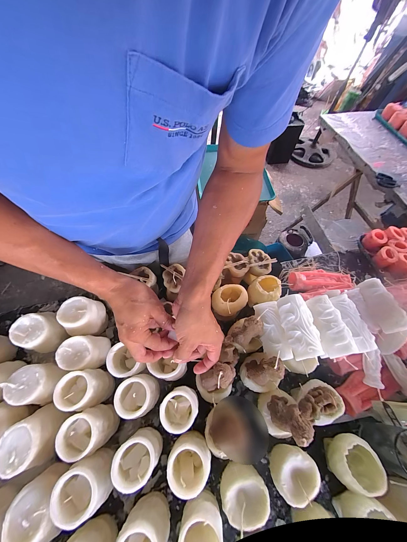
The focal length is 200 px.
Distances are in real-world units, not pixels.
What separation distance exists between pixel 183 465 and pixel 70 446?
0.182 meters

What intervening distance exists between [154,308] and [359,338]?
0.380m

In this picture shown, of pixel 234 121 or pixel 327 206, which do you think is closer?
pixel 234 121

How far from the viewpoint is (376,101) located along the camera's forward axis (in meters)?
1.668

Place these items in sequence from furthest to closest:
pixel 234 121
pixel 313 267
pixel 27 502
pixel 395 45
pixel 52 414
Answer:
pixel 395 45
pixel 313 267
pixel 52 414
pixel 27 502
pixel 234 121

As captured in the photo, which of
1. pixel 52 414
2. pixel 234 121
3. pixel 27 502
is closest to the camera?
pixel 234 121

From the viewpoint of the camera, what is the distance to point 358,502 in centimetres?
32.3

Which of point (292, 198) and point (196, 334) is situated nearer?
point (196, 334)

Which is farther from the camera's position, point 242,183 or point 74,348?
point 74,348

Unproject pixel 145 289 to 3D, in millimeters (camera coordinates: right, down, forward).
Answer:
(-93, 30, 319)

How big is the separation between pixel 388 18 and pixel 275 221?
1.339m

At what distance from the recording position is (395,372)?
425 mm

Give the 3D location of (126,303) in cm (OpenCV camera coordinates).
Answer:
(-11.4, 4.8, 29.9)

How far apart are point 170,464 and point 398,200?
104.0cm

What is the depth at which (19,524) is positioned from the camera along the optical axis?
26.3 centimetres

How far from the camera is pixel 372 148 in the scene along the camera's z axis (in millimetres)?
865

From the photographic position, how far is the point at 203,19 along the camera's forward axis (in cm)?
12.9

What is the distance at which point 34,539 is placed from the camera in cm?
25.8

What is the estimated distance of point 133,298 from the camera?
0.990ft

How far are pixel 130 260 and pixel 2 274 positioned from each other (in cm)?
127.9

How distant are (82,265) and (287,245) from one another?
120.6 centimetres

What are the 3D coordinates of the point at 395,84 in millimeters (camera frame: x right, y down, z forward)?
(1505, -1465, 1571)

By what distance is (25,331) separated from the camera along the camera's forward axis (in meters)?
0.380
